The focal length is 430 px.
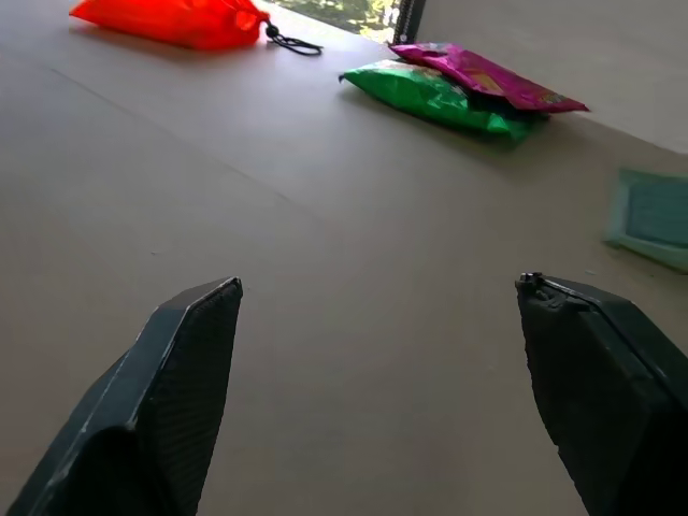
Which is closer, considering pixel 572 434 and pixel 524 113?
pixel 572 434

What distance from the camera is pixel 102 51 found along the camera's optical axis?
454 mm

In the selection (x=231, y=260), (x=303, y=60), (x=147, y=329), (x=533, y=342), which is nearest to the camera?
(x=147, y=329)

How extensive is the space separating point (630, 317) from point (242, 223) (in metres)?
0.241

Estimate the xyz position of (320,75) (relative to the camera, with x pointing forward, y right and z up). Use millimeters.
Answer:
(506, -28, 223)

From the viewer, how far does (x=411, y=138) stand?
1.384 feet

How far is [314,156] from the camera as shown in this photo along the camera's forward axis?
362 millimetres

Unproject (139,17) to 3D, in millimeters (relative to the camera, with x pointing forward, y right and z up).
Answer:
(471, -231, 275)

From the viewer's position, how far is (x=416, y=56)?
50.2cm

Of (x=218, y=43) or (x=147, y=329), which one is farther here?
(x=218, y=43)

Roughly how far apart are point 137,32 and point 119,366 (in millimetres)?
543

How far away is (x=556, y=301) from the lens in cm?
8.3

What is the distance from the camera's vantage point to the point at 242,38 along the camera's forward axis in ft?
1.692

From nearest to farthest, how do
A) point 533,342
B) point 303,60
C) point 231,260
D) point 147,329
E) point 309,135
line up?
1. point 147,329
2. point 533,342
3. point 231,260
4. point 309,135
5. point 303,60

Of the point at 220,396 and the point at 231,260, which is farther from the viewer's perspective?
the point at 231,260

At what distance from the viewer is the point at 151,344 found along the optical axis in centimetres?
6.6

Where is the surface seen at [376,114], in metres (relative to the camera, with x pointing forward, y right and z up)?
(0.449, 0.034, 0.156)

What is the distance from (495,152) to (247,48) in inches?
13.01

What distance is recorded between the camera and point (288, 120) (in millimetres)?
404

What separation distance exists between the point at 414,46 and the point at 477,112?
0.530ft

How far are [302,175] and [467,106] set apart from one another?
0.202 metres

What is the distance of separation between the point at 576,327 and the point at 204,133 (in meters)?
0.350

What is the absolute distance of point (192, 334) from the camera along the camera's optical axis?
0.233ft
